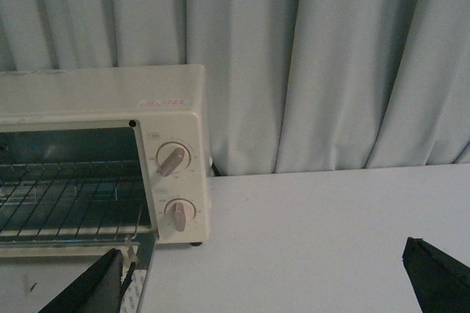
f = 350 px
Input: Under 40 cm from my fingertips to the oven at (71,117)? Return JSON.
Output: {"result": true}
